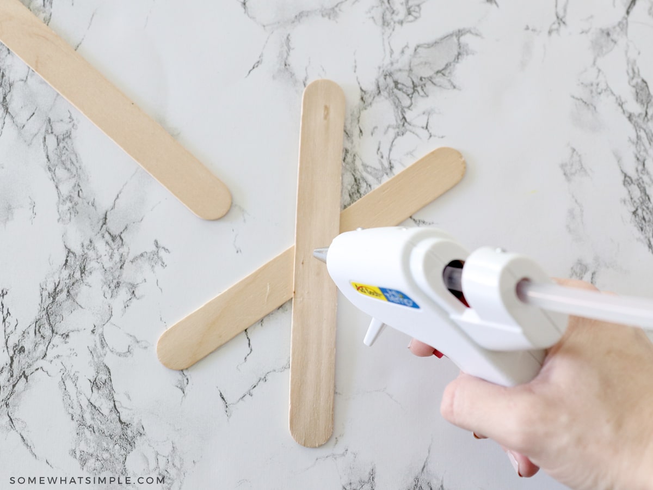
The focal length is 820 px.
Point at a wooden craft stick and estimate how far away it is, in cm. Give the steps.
Location: (311, 270)
Endpoints: (309, 445), (322, 79)
Span in pixels = √((322 - 309)² + (445 - 79)²) = 366 px
Actual span ≈ 15.4 cm
Depth = focal length × actual span / span in pixels = 820 × 15.4 / 366 = 34.5 cm
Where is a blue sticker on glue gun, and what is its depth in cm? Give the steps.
Location: (385, 294)
Endpoints: (351, 284), (418, 305)
Span in pixels = √((418 - 351)² + (305 - 284)²) = 70 px
Actual span ≈ 2.3 cm
Depth = focal length × actual span / span in pixels = 820 × 2.3 / 70 = 26.9 cm
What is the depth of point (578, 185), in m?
0.362
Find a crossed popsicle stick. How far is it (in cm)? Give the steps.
Location: (282, 275)
Endpoints: (170, 367), (457, 153)
Span in pixels = √((457 - 170)² + (367 - 153)²) = 358 px
Actual span ≈ 15.0 cm
Depth = focal length × actual span / span in pixels = 820 × 15.0 / 358 = 34.4 cm
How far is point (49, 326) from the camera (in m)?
0.344
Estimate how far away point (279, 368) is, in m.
0.347
